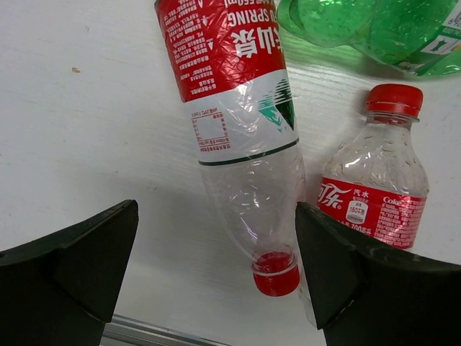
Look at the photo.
- the cola bottle at (378, 187) side relative to gripper (left/right): Right.
- the green bottle at (374, 29) sideways distance from gripper: Right by 0.078 m.
- tool tip to the green bottle at (374, 29) along axis: 0.061 m.
- fingertips to the cola bottle at (378, 187) along approach axis: 0.015 m.
